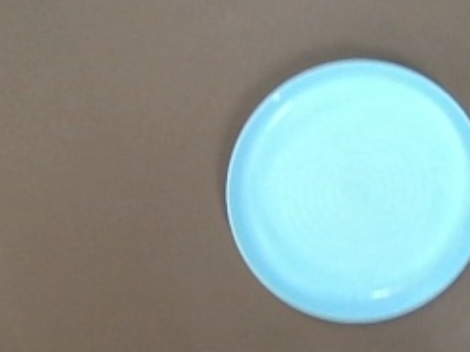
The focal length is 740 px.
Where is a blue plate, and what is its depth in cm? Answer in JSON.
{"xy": [360, 173], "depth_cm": 53.9}
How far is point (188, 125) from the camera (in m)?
0.548
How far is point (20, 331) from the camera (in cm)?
60.2
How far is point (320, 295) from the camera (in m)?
0.558
